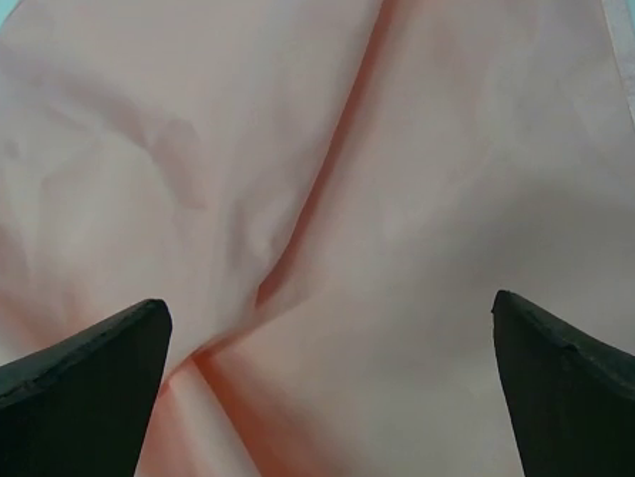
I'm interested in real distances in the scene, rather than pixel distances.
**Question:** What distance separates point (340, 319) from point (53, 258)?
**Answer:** 158 mm.

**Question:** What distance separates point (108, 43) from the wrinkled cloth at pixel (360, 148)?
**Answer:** 145 mm.

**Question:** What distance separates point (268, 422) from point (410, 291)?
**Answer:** 94 mm.

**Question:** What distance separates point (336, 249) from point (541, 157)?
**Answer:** 94 mm.

